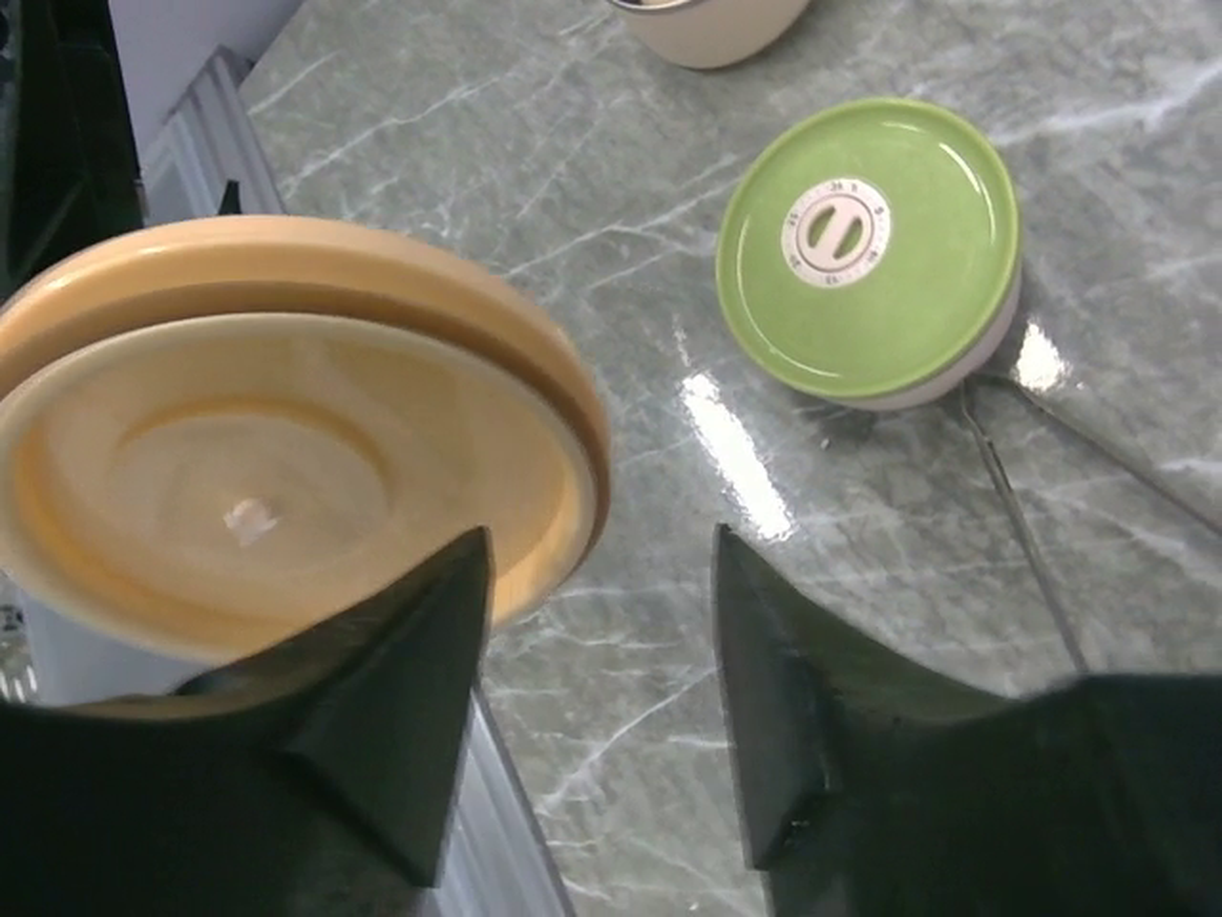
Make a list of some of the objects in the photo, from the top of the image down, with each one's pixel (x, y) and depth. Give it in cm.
- green lidded round container: [869, 256]; 28.8 cm
- beige cup: [220, 438]; 13.2 cm

